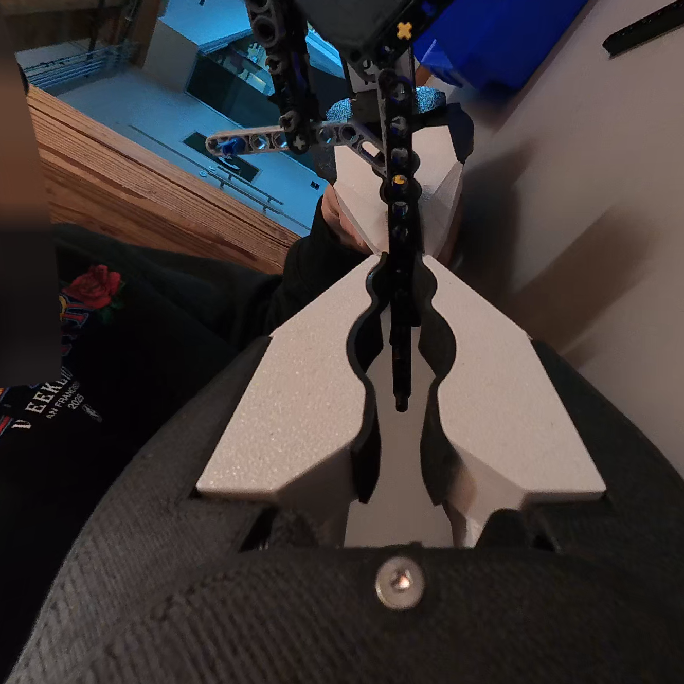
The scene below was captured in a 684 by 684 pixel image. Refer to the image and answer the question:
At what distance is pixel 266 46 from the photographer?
107 mm

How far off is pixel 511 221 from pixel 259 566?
0.216 m

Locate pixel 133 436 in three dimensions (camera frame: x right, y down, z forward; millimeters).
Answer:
(-141, 61, 325)

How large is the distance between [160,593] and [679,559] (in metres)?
0.066

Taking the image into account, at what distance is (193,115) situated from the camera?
467.3 cm

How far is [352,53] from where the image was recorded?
10.9 centimetres

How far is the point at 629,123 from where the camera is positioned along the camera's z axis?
0.161 m

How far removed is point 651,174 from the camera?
0.139 metres

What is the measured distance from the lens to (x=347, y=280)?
0.115 meters

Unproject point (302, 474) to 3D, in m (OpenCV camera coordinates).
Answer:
(-0.005, 0.020, 0.070)

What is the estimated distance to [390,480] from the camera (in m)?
0.221

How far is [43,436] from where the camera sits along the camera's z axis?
11.88 inches

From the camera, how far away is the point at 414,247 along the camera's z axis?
136 millimetres

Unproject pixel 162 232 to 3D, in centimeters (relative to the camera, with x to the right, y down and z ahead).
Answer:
(-34.2, -22.6, 85.2)
